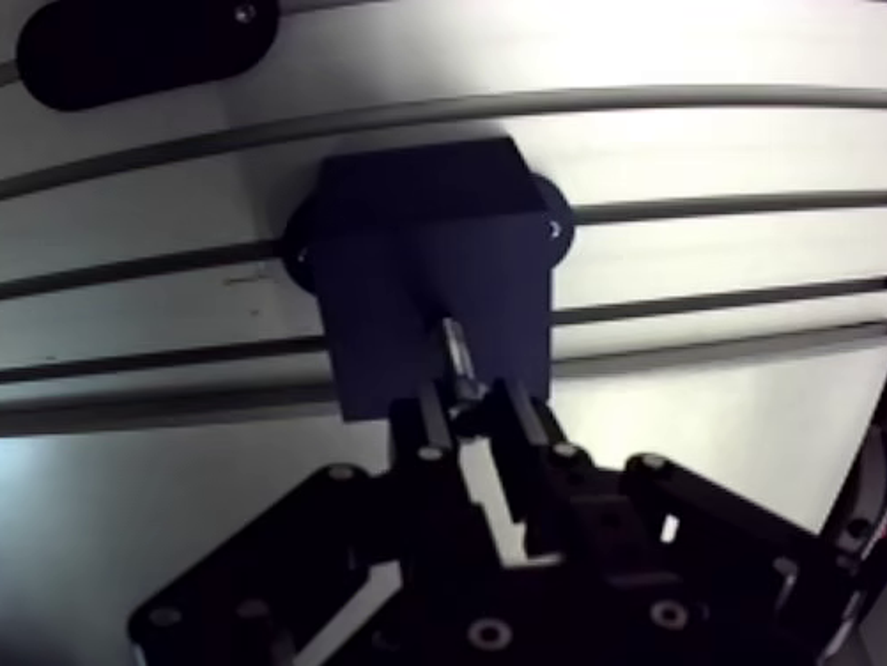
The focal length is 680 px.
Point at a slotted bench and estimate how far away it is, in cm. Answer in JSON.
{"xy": [7, 489], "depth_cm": 36.8}
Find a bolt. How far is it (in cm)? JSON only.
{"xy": [455, 351], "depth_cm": 19.5}
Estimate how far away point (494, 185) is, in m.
0.214
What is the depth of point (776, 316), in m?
0.291
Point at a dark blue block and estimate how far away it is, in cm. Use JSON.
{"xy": [424, 248], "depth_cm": 20.2}
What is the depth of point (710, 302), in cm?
29.2
